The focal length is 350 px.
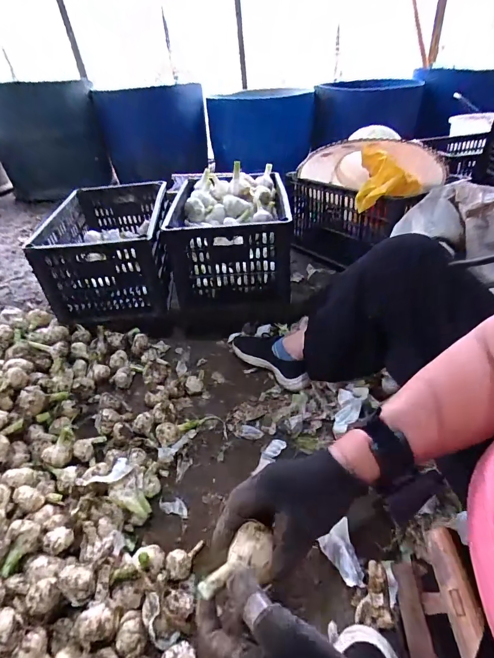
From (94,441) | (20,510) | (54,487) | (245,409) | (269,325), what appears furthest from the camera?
(269,325)

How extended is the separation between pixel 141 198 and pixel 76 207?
0.651 ft

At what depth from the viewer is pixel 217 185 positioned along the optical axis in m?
1.036

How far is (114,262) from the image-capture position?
0.849 m

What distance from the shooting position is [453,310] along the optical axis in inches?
23.80

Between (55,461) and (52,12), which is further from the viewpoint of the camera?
(52,12)

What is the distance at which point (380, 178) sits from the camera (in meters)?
0.833

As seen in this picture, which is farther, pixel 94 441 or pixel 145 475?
pixel 94 441

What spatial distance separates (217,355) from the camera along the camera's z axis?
946 mm

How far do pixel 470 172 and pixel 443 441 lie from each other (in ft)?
3.734

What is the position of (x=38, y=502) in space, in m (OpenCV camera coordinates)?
(-0.342, 0.285, 0.579)

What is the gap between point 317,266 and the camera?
1065 millimetres

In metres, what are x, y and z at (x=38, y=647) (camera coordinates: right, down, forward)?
(-0.260, 0.398, 0.442)

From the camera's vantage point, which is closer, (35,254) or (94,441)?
(94,441)

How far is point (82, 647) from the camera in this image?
17.96 inches

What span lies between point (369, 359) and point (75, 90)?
1906 millimetres

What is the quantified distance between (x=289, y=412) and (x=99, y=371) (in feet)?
1.493

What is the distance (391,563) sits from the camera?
1.769 feet

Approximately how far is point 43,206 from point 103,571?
1.718 metres

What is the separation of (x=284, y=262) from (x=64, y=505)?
68.2 cm

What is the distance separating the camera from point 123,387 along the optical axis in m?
0.841

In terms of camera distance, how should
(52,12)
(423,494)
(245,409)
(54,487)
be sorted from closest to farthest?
(423,494) → (54,487) → (245,409) → (52,12)

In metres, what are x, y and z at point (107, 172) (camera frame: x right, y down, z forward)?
(-0.820, -0.921, 2.075)
